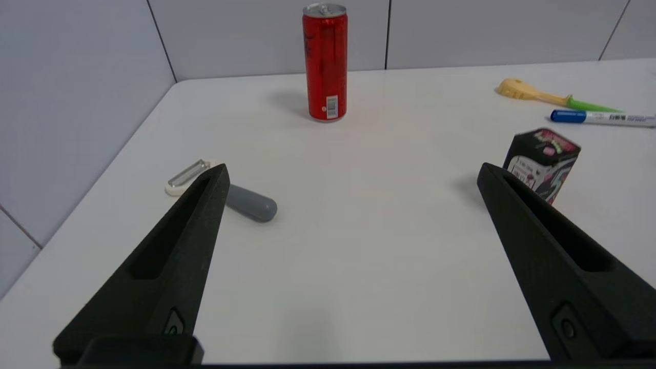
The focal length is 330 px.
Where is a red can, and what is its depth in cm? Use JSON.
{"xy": [324, 16], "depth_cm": 39.4}
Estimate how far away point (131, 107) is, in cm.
49.5
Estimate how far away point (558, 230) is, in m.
0.087
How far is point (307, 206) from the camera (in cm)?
36.2
